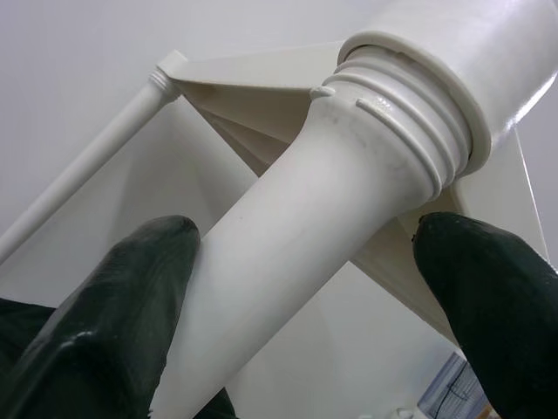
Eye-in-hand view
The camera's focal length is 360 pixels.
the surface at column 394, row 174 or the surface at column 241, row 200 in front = surface at column 394, row 174
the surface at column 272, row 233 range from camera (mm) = 81
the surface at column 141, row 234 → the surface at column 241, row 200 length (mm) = 29
